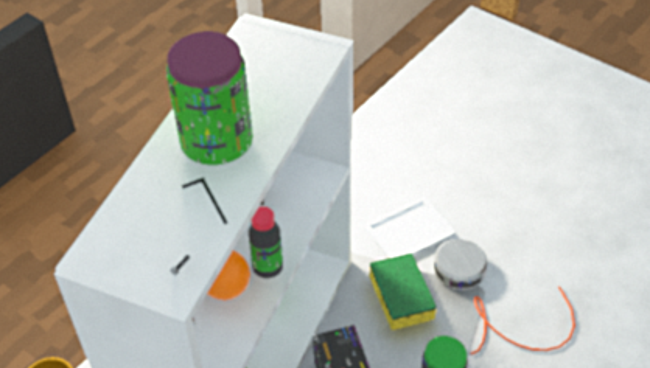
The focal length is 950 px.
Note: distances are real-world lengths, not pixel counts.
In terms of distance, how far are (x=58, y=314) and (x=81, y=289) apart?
67.33 inches

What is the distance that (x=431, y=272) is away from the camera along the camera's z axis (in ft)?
5.20

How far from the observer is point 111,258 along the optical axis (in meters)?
1.01

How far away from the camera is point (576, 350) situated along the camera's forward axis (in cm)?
148.5

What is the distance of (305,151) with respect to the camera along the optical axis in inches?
55.93

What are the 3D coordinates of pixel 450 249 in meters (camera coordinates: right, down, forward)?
(0.205, 0.107, 1.571)

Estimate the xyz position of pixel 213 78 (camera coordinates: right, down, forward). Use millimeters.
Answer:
(-118, -112, 998)

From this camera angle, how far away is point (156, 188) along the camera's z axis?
1077mm

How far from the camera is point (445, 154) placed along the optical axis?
5.782 feet

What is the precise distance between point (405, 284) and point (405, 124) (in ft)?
1.31

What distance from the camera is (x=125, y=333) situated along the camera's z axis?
1.03 metres

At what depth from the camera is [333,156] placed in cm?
140.3

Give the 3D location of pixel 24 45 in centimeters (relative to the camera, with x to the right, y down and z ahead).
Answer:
(-87.9, -40.4, 273.0)

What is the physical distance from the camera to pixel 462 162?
68.85 inches
